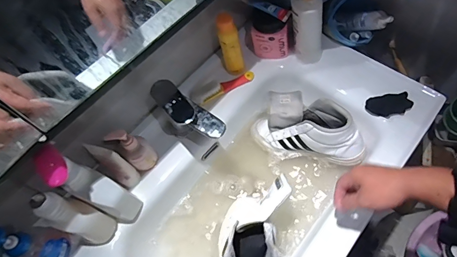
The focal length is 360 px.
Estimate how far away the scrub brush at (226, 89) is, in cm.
85.3
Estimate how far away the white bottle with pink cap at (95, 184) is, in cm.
62.2
